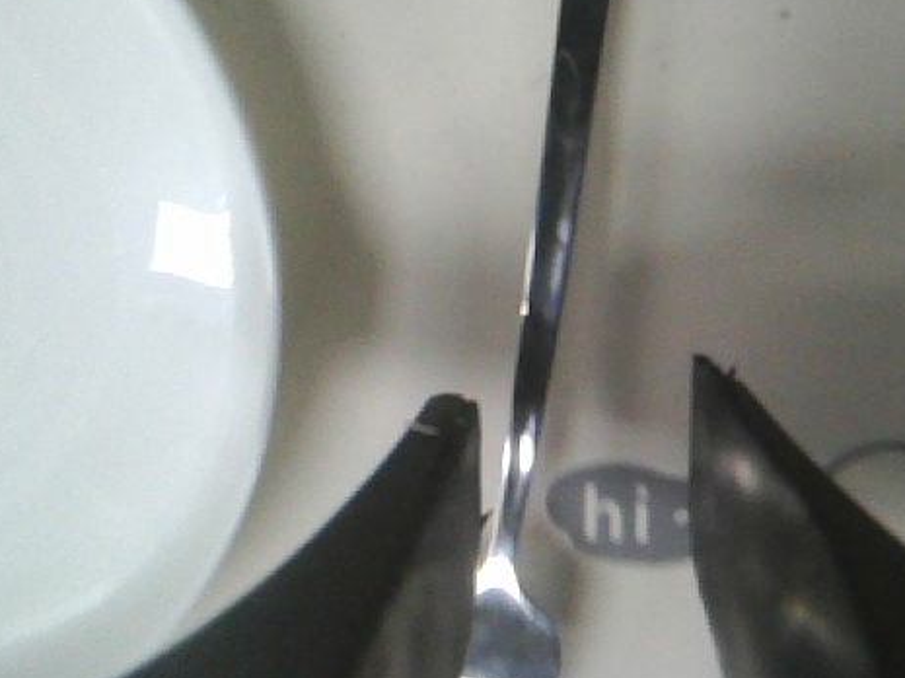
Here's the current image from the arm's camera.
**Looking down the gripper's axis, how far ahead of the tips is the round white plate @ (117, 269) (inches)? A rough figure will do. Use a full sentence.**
Projected onto the approach axis, the distance from the fingertips to the round white plate @ (117, 269) comes to 2 inches.

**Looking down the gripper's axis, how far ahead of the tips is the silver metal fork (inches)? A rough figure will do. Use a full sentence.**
Projected onto the approach axis, the distance from the fingertips to the silver metal fork comes to 1 inch.

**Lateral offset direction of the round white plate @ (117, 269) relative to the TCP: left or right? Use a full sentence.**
Relative to the end effector, the round white plate @ (117, 269) falls on the left.

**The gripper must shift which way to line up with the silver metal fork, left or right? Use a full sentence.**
In this image, the silver metal fork sits on the gripper's left.

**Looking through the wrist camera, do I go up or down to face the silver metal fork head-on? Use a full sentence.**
In this camera frame, the fingers aim at the silver metal fork once they move down.

